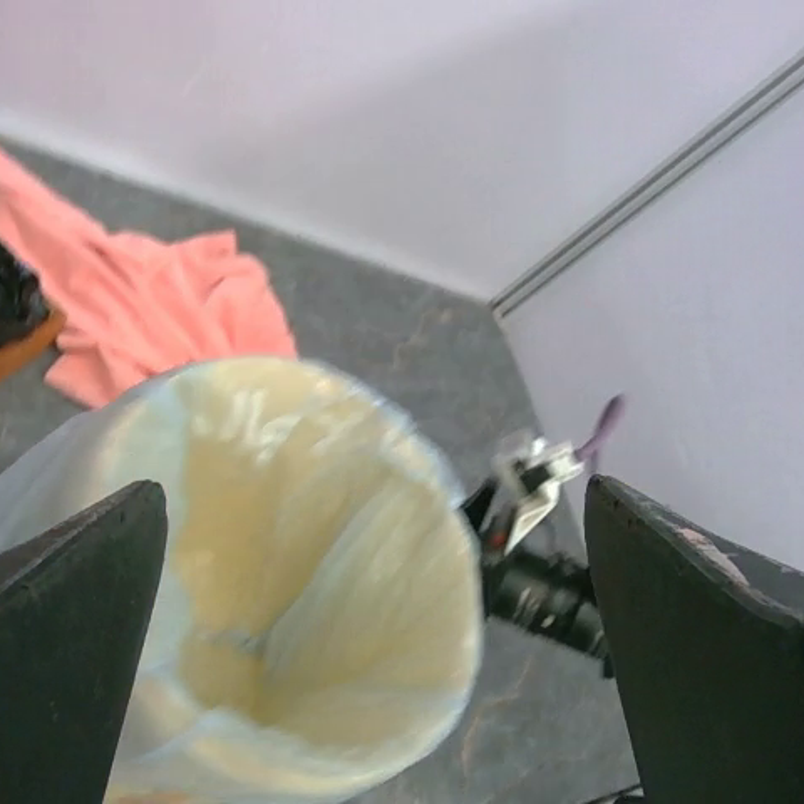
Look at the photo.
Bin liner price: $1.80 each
Query: How far is the spot at x=330, y=555 beyond where the jaws currently end, along the gripper axis? Roughly is fine.
Result: 15 cm
Query: Must the jaws be moved left so they line up with the spot at x=330, y=555?
Result: yes
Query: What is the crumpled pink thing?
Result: It looks like a piece of pink cloth.
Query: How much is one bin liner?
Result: One bin liner costs $1.80.
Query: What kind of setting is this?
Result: A grey floor by pale walls
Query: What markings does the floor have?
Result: Thin brownish, vein-like streaks
